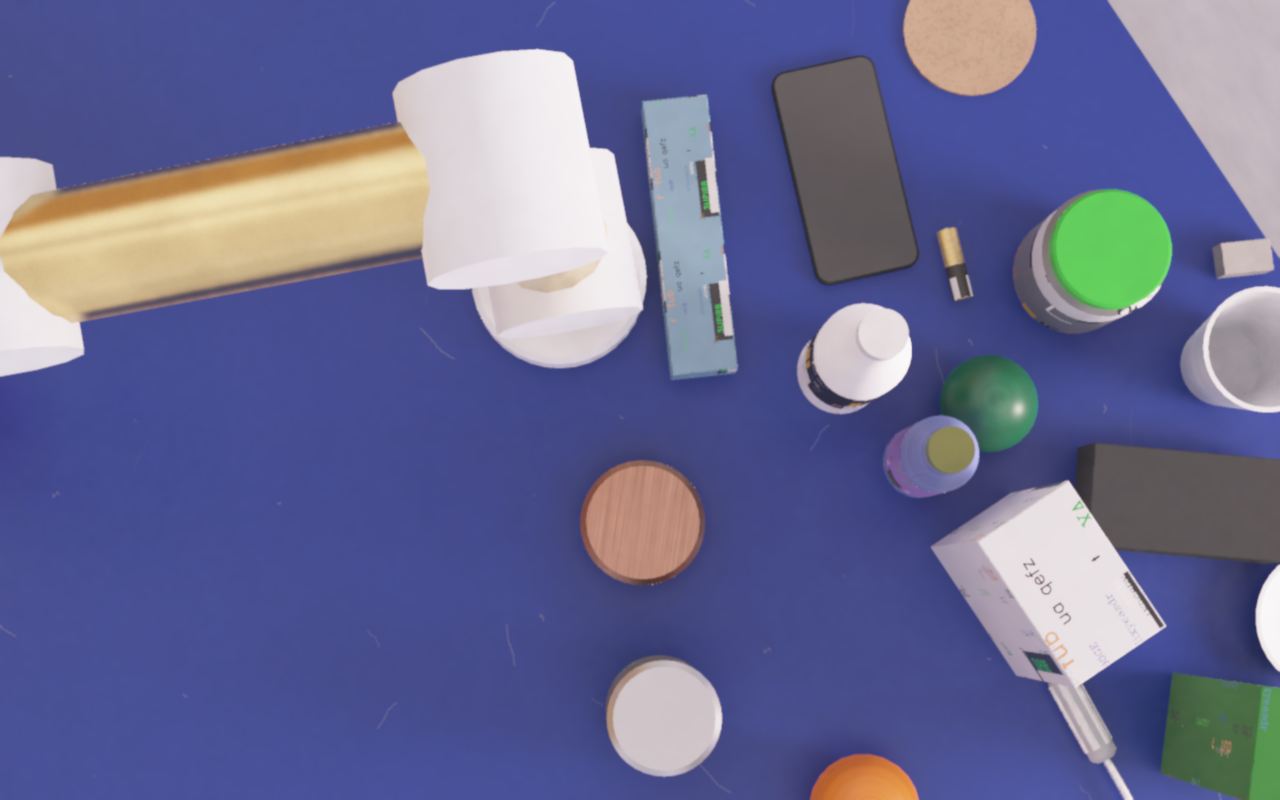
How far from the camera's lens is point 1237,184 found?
2.270m

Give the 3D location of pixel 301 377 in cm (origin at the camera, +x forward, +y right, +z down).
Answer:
(153.1, -23.6, -1.6)

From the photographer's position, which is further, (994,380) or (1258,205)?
(1258,205)

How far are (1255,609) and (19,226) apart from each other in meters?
0.885

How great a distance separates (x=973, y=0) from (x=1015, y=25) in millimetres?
35

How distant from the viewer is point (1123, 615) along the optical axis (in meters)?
1.343

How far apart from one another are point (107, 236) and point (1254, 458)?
2.603 ft

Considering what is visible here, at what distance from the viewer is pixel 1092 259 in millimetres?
1424

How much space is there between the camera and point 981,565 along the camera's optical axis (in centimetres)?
138.4

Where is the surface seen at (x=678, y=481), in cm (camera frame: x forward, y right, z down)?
(149.5, 2.6, 5.6)

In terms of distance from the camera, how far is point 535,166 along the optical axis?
1.062 m

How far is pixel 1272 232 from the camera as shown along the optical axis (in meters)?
2.259

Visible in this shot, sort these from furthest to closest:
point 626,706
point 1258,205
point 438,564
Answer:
point 1258,205 → point 438,564 → point 626,706

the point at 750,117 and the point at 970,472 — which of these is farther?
the point at 750,117

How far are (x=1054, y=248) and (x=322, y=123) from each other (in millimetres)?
516

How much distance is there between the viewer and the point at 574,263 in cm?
111.8

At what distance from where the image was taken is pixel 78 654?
151.1 cm
